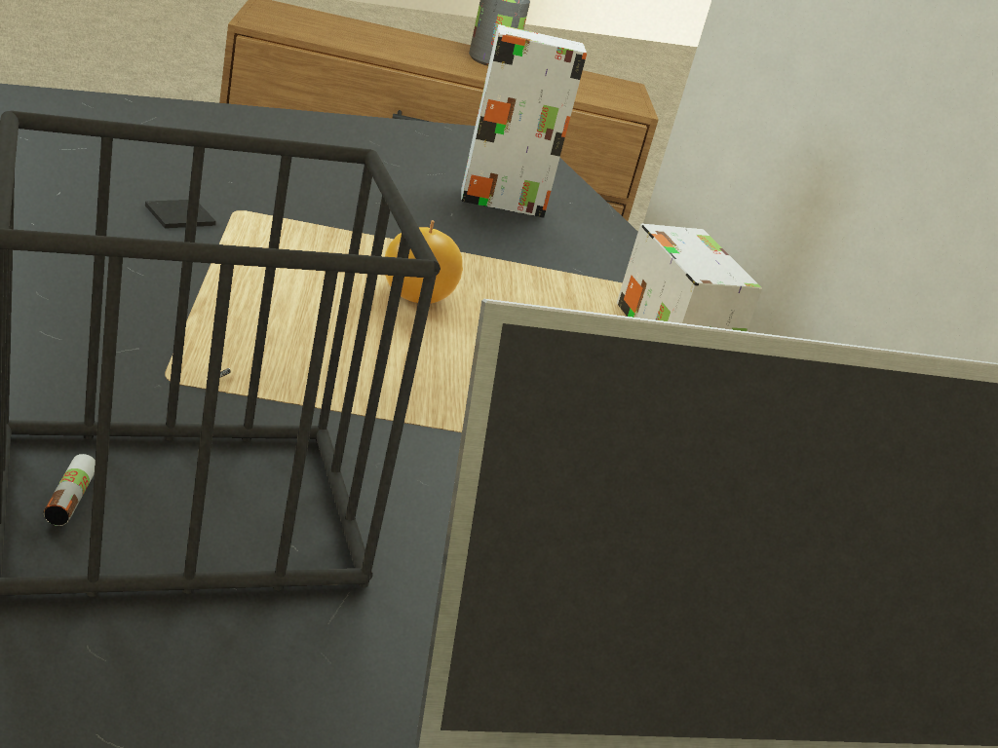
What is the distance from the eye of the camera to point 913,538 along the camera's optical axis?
58.6 centimetres

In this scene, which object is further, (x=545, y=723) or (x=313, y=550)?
(x=313, y=550)

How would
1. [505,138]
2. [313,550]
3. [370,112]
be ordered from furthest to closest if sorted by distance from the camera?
[370,112]
[505,138]
[313,550]

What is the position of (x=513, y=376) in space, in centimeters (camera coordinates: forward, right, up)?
(52.1, 0.6, -0.1)

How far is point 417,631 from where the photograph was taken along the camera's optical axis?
2.069ft

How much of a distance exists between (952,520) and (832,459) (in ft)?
0.254

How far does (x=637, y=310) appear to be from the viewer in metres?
1.014

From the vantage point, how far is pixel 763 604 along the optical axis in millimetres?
573

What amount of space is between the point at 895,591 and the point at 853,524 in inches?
1.79

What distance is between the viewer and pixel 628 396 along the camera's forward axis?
53.5 centimetres

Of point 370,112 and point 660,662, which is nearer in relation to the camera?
point 660,662

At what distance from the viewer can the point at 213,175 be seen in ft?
3.609

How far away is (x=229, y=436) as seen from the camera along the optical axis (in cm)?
73.8

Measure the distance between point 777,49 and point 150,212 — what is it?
737 mm

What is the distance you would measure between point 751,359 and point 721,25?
0.990 metres

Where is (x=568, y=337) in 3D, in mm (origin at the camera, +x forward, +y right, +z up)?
(523, 31, 16)

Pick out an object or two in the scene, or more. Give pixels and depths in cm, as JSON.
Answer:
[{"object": "battery", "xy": [69, 490], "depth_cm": 64.5}]

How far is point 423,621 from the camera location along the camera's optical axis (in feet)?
2.093
